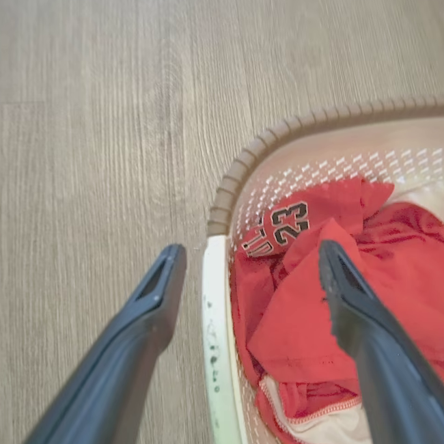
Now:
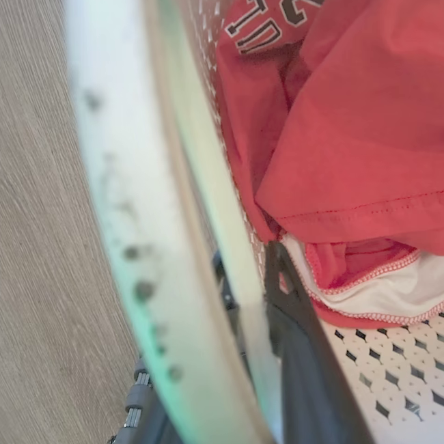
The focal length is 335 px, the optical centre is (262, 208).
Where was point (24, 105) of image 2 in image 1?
out of view
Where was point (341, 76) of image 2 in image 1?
moved
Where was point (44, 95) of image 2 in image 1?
[26, 343]
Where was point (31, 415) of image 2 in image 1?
out of view
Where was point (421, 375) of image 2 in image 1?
out of view
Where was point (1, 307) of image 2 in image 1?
out of view
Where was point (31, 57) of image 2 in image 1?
[26, 292]
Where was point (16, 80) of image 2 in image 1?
out of view
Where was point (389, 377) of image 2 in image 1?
out of view
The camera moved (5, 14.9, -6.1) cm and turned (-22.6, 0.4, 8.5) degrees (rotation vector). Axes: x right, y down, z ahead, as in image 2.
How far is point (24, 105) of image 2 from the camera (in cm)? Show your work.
In image 1: out of view, so can't triangulate
Estimated depth ≈ 35.4 cm
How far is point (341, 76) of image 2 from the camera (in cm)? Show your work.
In image 1: it moved, so can't triangulate
Estimated depth ≈ 11.4 cm
